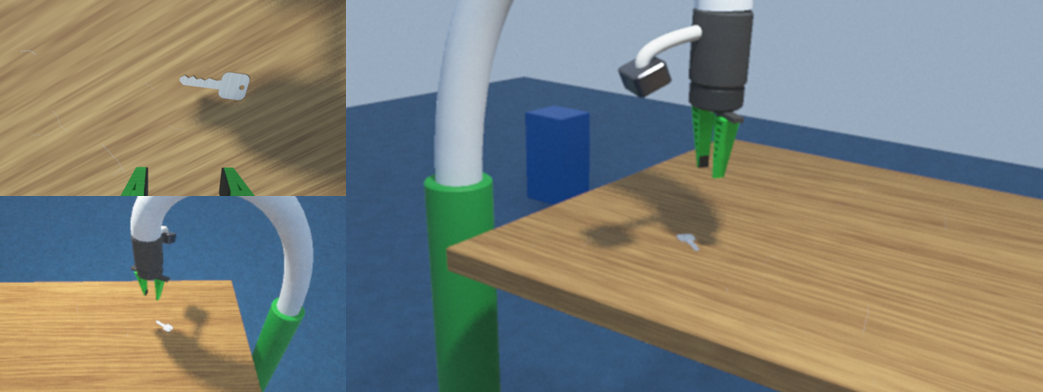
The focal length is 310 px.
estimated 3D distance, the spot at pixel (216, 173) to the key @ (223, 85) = 8.0 centimetres
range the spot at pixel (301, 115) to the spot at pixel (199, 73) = 8.8 centimetres
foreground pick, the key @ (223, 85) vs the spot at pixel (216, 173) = the key @ (223, 85)
